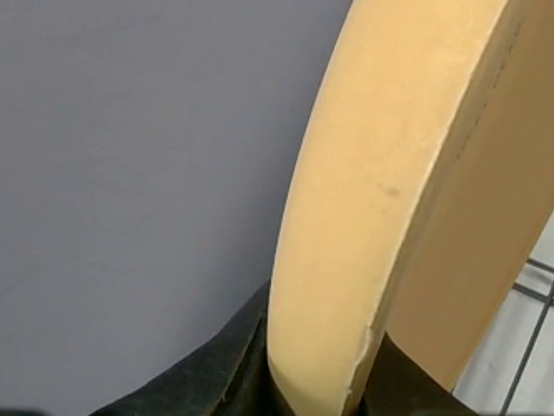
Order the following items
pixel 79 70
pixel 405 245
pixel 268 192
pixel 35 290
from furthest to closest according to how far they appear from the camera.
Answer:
1. pixel 268 192
2. pixel 35 290
3. pixel 79 70
4. pixel 405 245

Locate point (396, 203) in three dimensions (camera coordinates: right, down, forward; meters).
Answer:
(0.012, 0.000, 0.067)

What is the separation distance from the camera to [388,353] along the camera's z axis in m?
0.098

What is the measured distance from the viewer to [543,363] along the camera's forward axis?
0.307 meters

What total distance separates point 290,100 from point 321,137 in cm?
38.7

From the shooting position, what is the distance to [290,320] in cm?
8.3

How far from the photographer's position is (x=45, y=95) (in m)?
0.375

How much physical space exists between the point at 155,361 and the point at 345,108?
1.499ft

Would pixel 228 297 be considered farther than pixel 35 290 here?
Yes

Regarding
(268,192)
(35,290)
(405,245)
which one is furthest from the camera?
(268,192)

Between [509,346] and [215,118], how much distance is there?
9.15 inches

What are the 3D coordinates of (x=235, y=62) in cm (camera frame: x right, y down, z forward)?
(-2.6, -9.3, 42.4)

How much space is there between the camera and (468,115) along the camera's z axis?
0.208 ft

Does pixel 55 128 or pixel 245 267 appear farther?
pixel 245 267

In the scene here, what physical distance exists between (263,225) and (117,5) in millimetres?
190

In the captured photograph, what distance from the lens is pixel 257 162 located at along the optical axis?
46.4 cm

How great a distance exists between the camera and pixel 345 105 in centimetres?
7.2

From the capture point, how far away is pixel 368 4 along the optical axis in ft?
0.233

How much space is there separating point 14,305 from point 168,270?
0.333 feet

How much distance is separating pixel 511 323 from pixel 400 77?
11.37 inches

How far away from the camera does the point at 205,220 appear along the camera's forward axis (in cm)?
46.5

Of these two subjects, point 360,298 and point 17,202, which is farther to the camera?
point 17,202

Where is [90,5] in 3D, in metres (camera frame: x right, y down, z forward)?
(-0.100, -0.110, 0.365)
